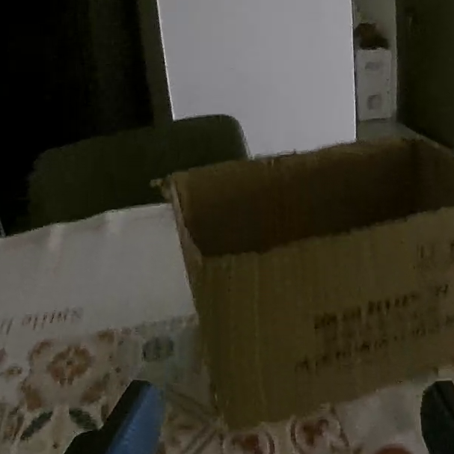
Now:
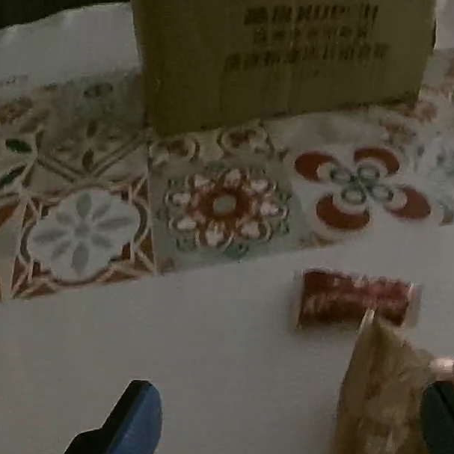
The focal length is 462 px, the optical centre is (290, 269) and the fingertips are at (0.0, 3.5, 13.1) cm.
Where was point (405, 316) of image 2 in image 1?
out of view
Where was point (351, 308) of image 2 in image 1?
out of view
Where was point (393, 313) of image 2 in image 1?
out of view
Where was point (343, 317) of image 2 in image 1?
out of view
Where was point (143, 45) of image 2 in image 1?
[209, 347]
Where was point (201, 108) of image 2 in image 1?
[273, 406]
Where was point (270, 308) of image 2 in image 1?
out of view
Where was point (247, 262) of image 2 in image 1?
out of view
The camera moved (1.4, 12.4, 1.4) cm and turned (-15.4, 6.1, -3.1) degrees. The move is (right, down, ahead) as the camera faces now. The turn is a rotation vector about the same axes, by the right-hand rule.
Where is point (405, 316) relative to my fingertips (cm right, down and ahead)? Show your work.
Match in image 1: out of view, so can't triangulate
Estimated depth ≈ 21.0 cm
Right of the camera = (x - centre x) · depth / focal length = (405 - 290) · 21.0 / 462 = 5.2 cm
Down from the camera = (y - centre y) · depth / focal length = (316 - 269) · 21.0 / 462 = 2.1 cm
From the fingertips = (right, down, depth) - fingertips = (5.2, 2.1, 21.0) - (0.0, 3.5, 13.1) = (5.2, -1.4, 7.9) cm
Between the fingers? no
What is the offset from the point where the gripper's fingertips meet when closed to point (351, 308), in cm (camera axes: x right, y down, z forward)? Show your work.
Match in image 1: out of view, so can't triangulate
Estimated depth ≈ 21.1 cm
Right of the camera = (x - centre x) · depth / focal length = (351 - 290) · 21.1 / 462 = 2.8 cm
Down from the camera = (y - centre y) · depth / focal length = (308 - 269) · 21.1 / 462 = 1.8 cm
From the fingertips = (right, down, depth) - fingertips = (2.8, 1.8, 21.1) - (0.0, 3.5, 13.1) = (2.8, -1.7, 8.0) cm
Between the fingers? no
